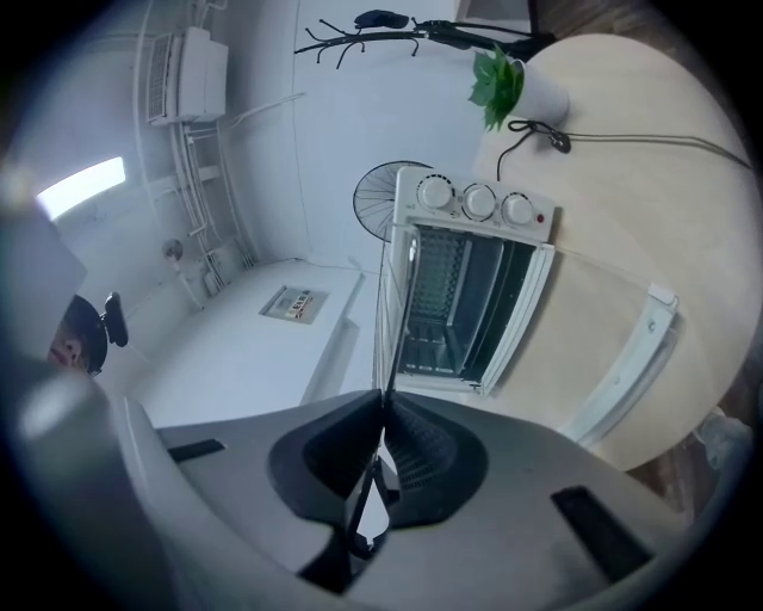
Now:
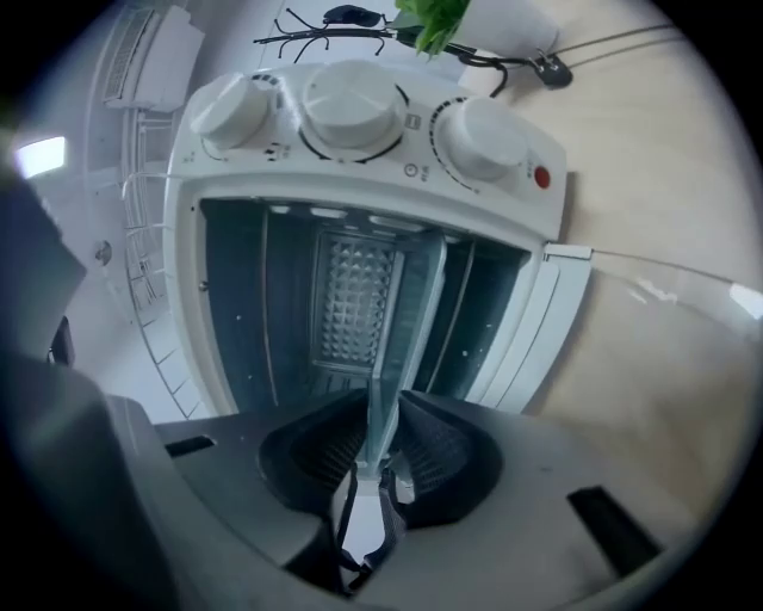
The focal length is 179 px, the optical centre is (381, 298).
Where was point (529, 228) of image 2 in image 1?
[535, 239]
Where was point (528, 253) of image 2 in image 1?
[535, 247]
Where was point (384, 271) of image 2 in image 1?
[456, 252]
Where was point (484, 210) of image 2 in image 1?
[517, 234]
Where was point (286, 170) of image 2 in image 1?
[458, 221]
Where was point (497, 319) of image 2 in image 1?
[524, 274]
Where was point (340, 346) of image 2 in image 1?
[424, 305]
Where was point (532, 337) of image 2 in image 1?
[536, 279]
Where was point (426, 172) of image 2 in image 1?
[499, 224]
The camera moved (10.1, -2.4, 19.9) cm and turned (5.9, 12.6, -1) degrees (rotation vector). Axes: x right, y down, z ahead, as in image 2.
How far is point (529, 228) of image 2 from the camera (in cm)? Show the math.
Match in image 1: (535, 239)
Lens distortion: too large to triangulate
Depth ≈ 8.2 cm
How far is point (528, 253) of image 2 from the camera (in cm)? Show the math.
Match in image 1: (535, 247)
Lens distortion: too large to triangulate
Depth ≈ 9.7 cm
